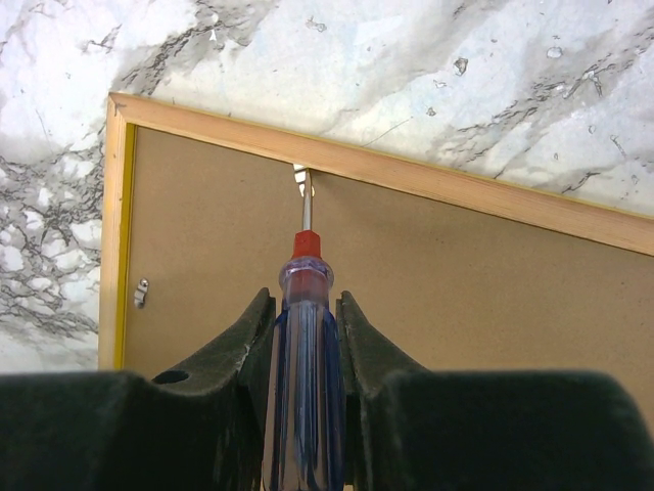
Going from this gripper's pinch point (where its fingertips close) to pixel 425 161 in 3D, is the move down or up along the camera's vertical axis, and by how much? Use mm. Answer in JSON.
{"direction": "up", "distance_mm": 66}

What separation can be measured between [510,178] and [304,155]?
0.107 metres

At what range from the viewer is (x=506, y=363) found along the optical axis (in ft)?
0.717

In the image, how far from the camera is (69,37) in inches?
10.04

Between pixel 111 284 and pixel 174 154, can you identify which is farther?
pixel 111 284

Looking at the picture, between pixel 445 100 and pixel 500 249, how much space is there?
0.264ft

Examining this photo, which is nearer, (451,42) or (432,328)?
(451,42)

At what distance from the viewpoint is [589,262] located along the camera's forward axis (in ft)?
0.644

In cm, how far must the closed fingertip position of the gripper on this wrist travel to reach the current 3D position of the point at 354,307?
3.1

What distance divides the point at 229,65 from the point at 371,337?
196mm

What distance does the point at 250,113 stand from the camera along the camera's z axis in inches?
9.15

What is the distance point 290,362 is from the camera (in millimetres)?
111

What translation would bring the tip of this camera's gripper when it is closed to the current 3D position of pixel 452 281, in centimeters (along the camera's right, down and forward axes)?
(7.1, -0.2, 6.6)

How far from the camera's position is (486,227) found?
20.4 centimetres

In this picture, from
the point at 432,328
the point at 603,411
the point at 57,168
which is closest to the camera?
the point at 603,411

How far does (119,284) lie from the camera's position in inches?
10.61

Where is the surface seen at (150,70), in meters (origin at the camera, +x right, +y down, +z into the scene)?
(-0.111, -0.110, 0.245)

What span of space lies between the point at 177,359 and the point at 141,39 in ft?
0.688

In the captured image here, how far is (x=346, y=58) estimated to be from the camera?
210mm

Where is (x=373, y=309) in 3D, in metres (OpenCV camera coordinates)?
(0.025, 0.035, 0.230)

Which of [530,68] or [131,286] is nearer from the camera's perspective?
[530,68]

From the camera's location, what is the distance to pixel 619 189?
0.620 feet

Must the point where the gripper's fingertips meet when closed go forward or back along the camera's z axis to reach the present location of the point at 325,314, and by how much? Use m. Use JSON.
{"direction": "back", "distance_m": 0.023}

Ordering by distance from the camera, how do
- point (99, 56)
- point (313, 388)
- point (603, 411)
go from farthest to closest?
1. point (99, 56)
2. point (313, 388)
3. point (603, 411)

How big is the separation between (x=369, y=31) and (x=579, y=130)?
0.374ft

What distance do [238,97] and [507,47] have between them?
0.475 ft

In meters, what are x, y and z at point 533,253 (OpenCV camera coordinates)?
(0.103, 0.002, 0.202)
